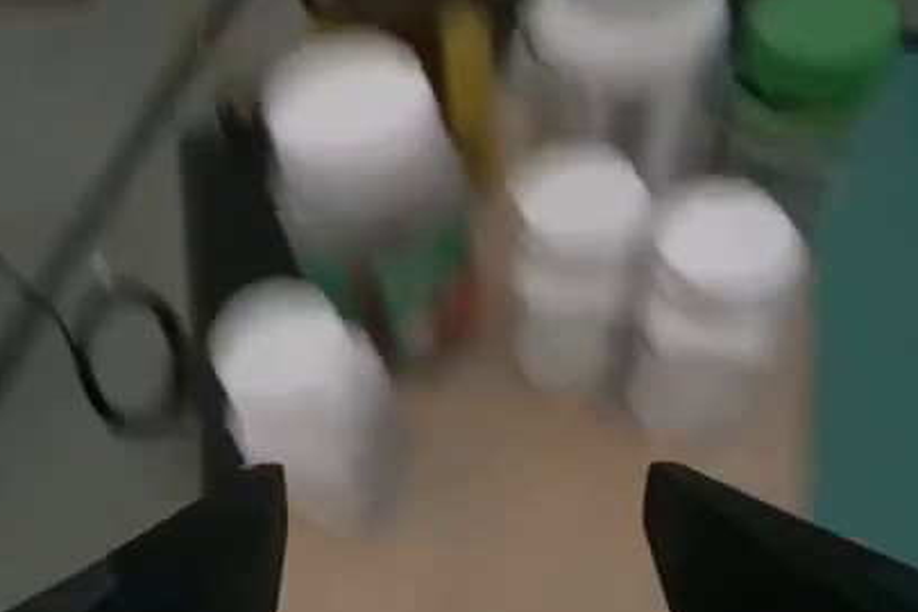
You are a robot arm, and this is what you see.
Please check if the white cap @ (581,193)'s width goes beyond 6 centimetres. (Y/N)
N
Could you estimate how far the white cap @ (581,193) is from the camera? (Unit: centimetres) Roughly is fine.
22
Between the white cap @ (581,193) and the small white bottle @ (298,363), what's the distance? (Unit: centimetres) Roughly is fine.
10
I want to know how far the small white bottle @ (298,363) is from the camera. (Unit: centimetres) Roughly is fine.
20
